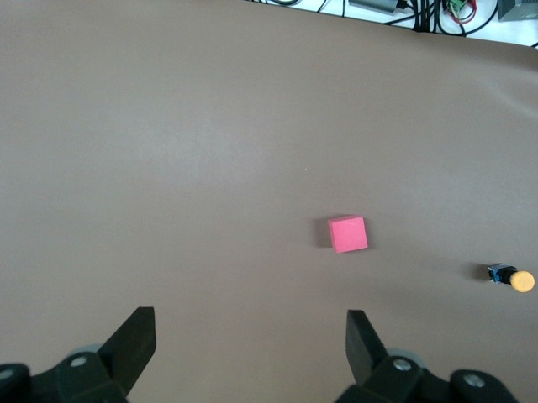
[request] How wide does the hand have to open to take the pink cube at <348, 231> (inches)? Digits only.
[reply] 2.5
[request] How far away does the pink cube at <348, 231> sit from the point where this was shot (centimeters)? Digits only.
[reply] 61.1
